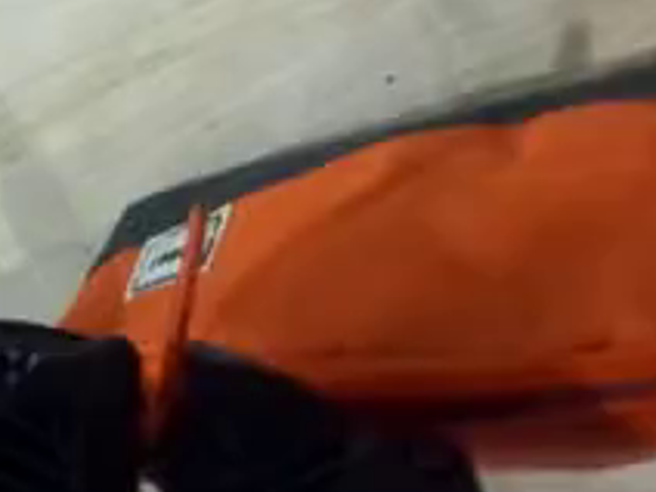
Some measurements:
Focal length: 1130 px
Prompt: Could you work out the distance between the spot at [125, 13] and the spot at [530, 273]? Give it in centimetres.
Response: 18.6 cm

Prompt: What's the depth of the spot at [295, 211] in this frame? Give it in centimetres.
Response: 25.9 cm

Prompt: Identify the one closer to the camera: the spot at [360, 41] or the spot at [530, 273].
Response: The spot at [530, 273]

